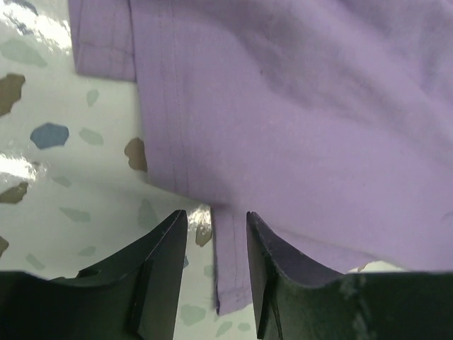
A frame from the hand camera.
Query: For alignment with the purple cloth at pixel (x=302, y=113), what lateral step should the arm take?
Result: Right 5.7 cm
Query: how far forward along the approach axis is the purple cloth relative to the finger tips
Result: ~7.3 cm
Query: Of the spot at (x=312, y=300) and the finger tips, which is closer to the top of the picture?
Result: The finger tips
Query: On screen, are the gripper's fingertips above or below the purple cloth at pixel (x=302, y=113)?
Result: Below
